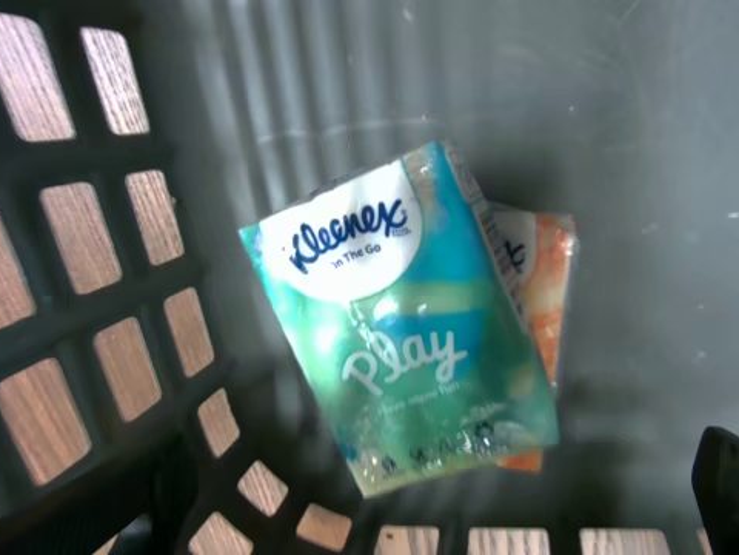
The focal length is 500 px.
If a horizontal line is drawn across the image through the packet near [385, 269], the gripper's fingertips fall below it.
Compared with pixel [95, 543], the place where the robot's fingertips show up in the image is higher.
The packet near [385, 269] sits 4.0 centimetres from the gripper's fingertips.
